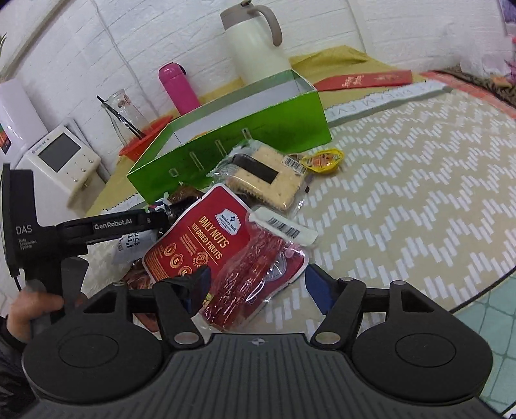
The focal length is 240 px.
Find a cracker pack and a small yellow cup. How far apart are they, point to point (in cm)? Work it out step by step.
Cracker pack: pixel (267, 177), depth ≈ 22.1 cm
Small yellow cup: pixel (324, 159), depth ≈ 23.1 cm
Offset in the image plane ≈ 6.0 cm
Depth offset = 23.1 − 22.1 = 1.0 cm
Distance = √(offset in the image plane² + depth offset²) = √(6.0² + 1.0²) = 6.1 cm
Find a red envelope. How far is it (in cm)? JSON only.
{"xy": [364, 79], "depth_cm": 41.1}
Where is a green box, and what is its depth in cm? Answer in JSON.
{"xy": [245, 135], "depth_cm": 27.5}
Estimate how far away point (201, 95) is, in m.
0.651
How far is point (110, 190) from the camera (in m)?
0.568
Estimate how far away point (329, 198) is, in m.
0.214
